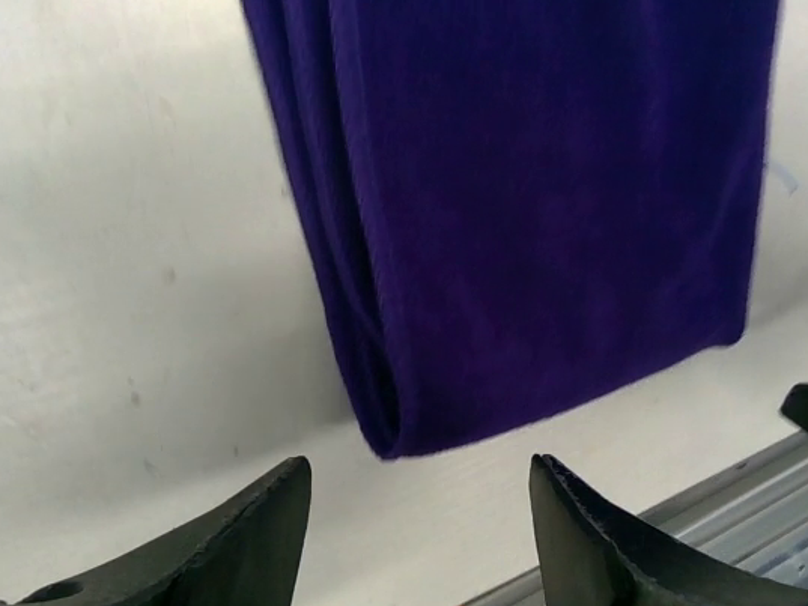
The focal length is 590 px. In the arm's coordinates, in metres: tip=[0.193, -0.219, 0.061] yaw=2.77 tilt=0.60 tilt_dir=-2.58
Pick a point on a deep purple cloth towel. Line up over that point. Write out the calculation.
Deep purple cloth towel: pixel (525, 176)
Spot straight below the gripper: (385, 412)
Gap right in the picture ≈ 0.045 m
Gap up in the picture ≈ 0.066 m
Picture right, in the arm's axes = (cos(yaw), sin(yaw)) = (cos(2.77), sin(2.77)) = (-0.932, 0.363)
Picture up, in the arm's axes = (-sin(yaw), cos(yaw)) = (-0.363, -0.932)
Move = gap right × picture right + gap up × picture up = 0.045 × (-0.932, 0.363) + 0.066 × (-0.363, -0.932) = (-0.066, -0.045) m
New position = tip + move = (0.193, -0.219) + (-0.066, -0.045) = (0.127, -0.264) m
Length of the move = √((-0.066)² + (-0.045)²) = 0.080 m
Lined up already (within 0.02 m)? 0.080 ≥ 0.02, so no
